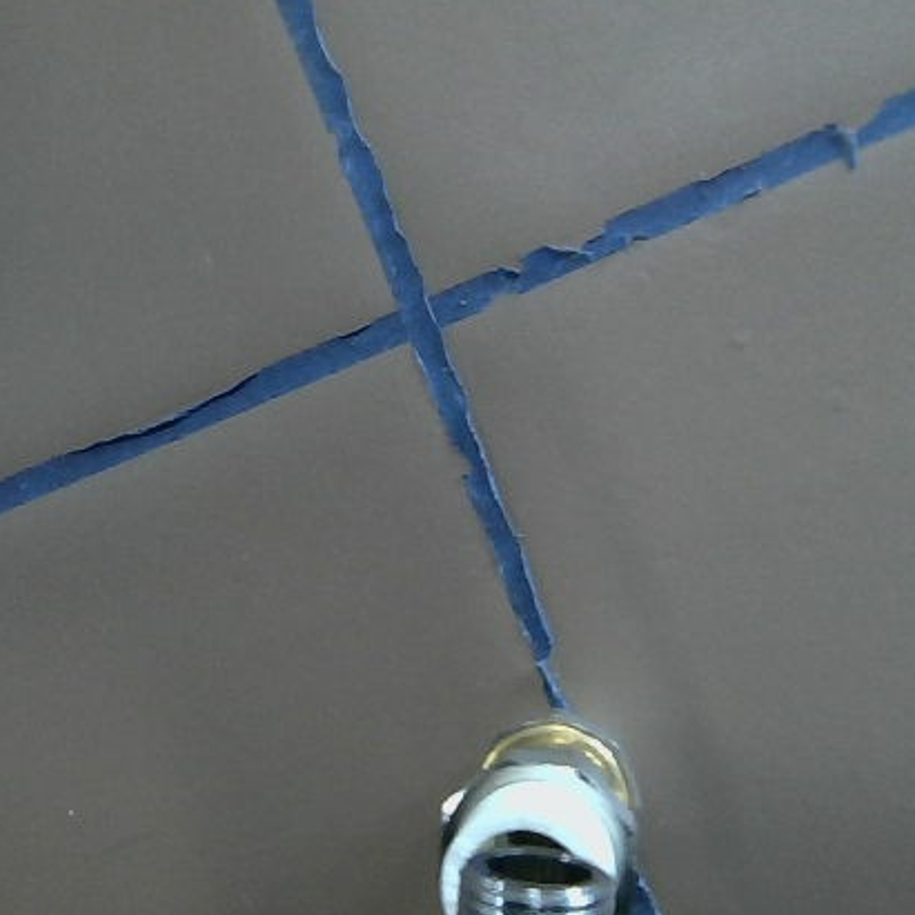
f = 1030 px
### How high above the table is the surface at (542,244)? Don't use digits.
zero centimetres

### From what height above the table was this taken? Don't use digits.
thirty centimetres

